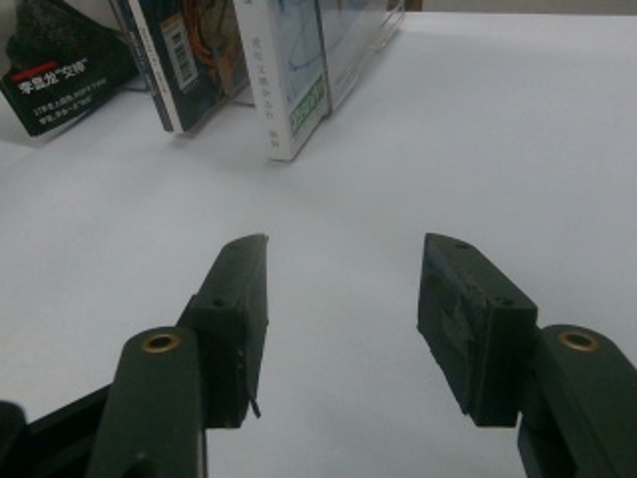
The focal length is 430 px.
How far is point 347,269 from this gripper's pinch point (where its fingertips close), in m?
0.085

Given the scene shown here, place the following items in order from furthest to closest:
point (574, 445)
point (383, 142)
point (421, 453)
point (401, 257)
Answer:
1. point (383, 142)
2. point (401, 257)
3. point (421, 453)
4. point (574, 445)

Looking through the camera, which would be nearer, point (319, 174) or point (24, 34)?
point (319, 174)

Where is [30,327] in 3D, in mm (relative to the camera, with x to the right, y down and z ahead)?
(-136, 42, 199)

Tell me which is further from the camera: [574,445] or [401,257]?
[401,257]

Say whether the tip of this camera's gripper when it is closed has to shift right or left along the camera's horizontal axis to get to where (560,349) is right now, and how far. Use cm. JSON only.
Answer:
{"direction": "right", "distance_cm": 3.1}

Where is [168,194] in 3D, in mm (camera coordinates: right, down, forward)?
(-89, -26, 252)

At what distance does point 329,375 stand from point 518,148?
0.529ft

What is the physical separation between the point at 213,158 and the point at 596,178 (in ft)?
0.687

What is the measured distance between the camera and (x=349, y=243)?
20.7cm

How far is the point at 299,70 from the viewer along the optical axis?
230 mm

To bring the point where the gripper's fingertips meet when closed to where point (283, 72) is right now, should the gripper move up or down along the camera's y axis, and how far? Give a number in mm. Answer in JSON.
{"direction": "up", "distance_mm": 92}

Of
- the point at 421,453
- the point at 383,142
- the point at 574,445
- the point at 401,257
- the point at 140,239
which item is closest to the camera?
the point at 574,445

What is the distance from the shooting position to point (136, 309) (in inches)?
7.79

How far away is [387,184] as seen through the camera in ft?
0.758

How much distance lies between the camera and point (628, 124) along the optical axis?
23.6 centimetres

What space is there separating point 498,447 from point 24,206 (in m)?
0.286

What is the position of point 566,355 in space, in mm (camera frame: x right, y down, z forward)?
(37, 17, 65)

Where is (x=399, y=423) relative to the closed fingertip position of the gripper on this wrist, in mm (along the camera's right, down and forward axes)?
(22, 55, 37)

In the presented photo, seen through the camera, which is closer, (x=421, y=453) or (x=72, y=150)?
(x=421, y=453)

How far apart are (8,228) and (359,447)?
0.237 m

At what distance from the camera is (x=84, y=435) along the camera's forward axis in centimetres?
6.2

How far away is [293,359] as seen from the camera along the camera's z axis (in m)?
0.171

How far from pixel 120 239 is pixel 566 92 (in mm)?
274

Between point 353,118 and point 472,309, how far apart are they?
218 millimetres

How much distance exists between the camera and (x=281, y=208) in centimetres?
23.0

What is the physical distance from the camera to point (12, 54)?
27.4 centimetres
